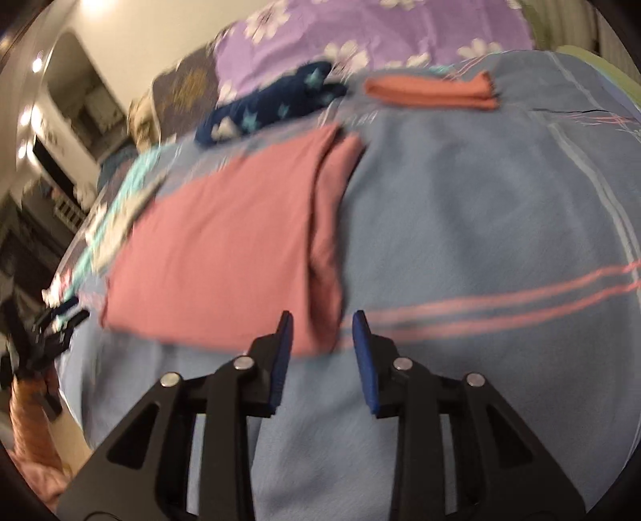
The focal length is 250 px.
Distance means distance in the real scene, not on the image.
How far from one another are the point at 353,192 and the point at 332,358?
0.145 meters

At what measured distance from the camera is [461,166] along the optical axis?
0.183 meters

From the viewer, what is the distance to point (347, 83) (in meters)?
0.504

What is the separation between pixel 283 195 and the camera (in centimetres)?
25.0

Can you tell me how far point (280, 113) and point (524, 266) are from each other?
445 mm

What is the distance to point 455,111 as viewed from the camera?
0.242 m

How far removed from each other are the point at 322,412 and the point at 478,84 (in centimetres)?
40.4

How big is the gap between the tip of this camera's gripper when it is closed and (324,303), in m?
0.037

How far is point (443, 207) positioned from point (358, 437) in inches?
6.56

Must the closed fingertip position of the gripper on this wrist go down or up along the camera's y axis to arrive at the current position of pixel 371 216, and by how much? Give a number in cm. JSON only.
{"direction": "up", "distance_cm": 6.7}

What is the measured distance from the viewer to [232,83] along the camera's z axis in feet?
2.955

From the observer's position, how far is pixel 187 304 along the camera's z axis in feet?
0.694

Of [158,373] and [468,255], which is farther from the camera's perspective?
[158,373]

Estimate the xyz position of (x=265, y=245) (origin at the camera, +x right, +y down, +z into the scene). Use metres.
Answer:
(-0.049, -0.008, 0.215)

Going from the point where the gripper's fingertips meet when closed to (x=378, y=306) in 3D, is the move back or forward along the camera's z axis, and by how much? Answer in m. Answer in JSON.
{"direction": "forward", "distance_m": 0.023}

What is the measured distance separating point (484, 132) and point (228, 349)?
1.051 ft

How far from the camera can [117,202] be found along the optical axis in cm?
67.2

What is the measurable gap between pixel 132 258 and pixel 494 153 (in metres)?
0.523

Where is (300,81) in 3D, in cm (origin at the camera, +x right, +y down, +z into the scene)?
(-3.9, -32.7, 38.6)

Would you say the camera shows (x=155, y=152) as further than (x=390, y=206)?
Yes

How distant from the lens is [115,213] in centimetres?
57.4

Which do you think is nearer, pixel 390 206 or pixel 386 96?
pixel 390 206

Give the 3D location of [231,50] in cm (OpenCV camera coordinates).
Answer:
(-42.9, -97.7, 82.4)

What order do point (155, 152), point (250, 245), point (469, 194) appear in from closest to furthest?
point (469, 194)
point (250, 245)
point (155, 152)

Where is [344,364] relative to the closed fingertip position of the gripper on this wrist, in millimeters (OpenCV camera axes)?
(13, 30, 9)

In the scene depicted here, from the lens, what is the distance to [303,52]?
0.760m

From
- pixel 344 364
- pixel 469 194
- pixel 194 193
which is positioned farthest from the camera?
pixel 194 193
